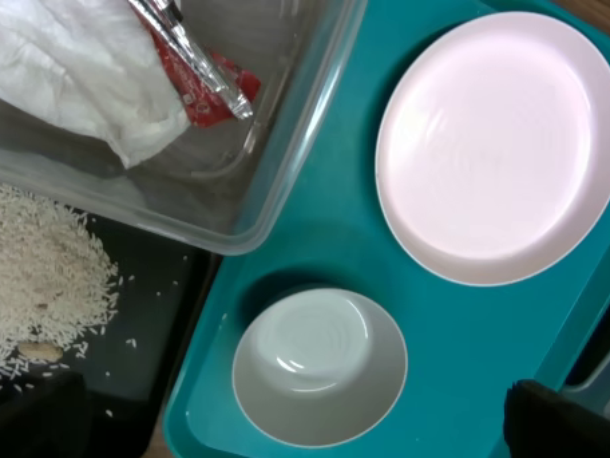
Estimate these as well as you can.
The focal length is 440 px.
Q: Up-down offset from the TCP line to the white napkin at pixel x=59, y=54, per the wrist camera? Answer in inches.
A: You need 2.4 inches up.
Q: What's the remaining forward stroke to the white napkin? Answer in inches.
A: About 7.3 inches, forward only.
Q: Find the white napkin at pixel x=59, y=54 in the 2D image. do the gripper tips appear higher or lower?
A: In the 2D image, the gripper tips appear lower than the white napkin at pixel x=59, y=54.
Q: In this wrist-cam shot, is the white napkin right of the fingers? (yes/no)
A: no
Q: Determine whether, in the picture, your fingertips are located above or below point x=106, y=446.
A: The fingertips appear above point x=106, y=446 in the picture.
